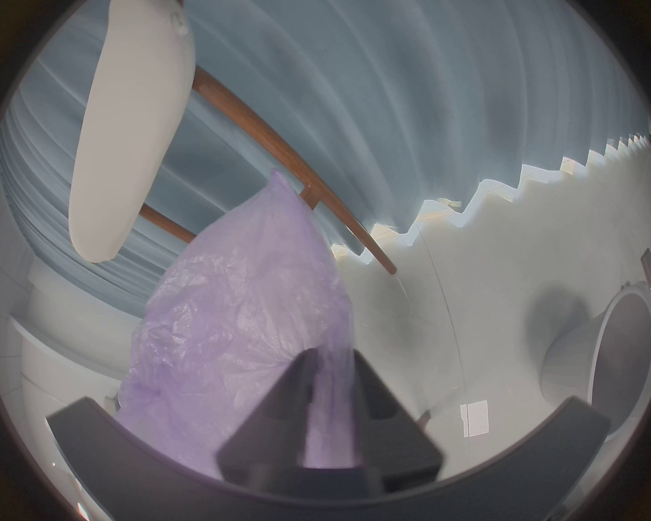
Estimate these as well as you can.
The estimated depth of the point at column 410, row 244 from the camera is 21.6 in.
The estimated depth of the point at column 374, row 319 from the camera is 19.7 in.
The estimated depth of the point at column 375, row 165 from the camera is 12.7 in.
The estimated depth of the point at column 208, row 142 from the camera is 12.3 in.
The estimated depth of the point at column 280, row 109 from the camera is 10.4 in.
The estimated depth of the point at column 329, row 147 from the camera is 12.7 in.
